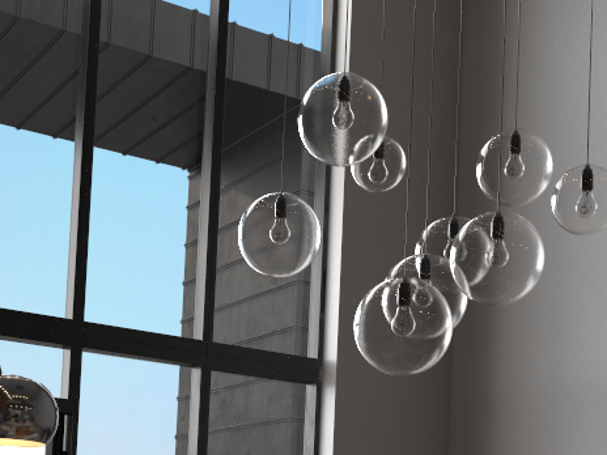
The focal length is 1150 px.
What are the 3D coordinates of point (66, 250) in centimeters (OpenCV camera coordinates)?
(-139, 13, 682)

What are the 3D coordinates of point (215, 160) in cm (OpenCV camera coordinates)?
(-55, -40, 741)

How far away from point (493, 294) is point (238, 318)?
14.8 ft

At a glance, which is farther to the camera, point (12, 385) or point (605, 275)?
point (605, 275)

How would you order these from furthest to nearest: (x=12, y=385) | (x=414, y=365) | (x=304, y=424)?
1. (x=304, y=424)
2. (x=12, y=385)
3. (x=414, y=365)

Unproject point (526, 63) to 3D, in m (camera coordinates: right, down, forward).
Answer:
(1.43, -1.02, 7.96)

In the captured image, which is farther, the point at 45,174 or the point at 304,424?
the point at 304,424

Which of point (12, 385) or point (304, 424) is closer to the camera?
point (12, 385)

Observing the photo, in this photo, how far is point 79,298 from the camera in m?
6.68

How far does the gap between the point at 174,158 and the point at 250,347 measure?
49.4 inches

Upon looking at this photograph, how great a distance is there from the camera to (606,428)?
6638 millimetres

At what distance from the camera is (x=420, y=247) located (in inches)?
144

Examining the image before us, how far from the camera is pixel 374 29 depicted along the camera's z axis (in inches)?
321

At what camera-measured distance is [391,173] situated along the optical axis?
3557 mm

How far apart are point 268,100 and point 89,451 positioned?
266 centimetres

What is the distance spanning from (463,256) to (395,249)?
489cm

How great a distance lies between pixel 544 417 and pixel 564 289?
0.79 metres

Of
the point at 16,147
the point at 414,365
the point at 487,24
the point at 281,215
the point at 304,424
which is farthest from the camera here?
the point at 487,24

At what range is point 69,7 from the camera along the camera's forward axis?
284 inches

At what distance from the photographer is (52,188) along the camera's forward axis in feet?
22.5

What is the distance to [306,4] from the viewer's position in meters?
8.22

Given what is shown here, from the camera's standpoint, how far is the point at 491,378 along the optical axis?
755 centimetres

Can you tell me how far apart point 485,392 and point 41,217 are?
10.0 feet
